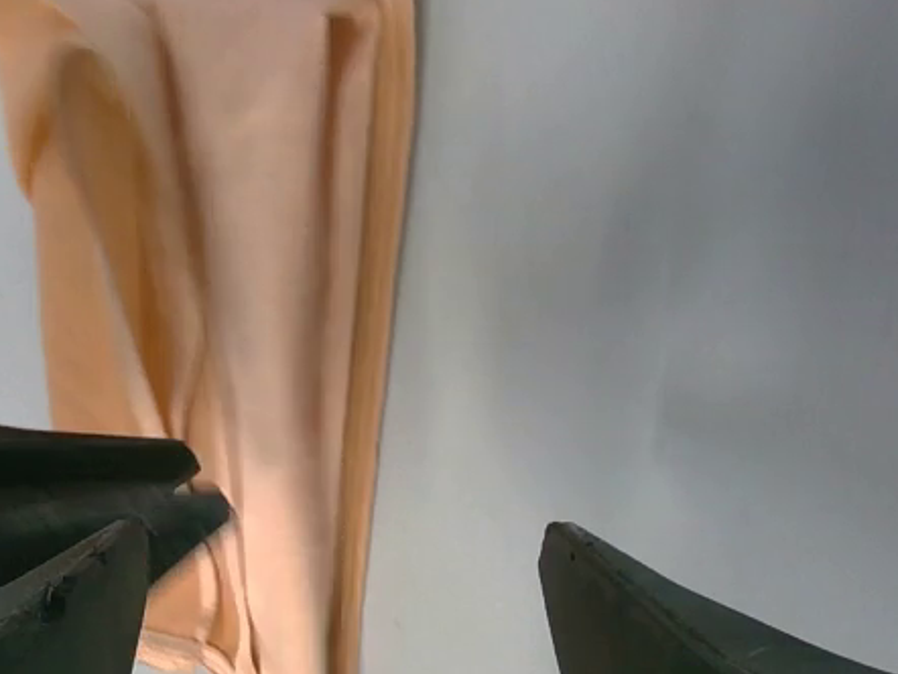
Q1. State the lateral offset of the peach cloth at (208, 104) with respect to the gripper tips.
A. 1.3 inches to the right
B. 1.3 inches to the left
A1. B. 1.3 inches to the left

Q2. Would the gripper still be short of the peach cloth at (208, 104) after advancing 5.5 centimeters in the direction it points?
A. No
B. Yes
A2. B. Yes

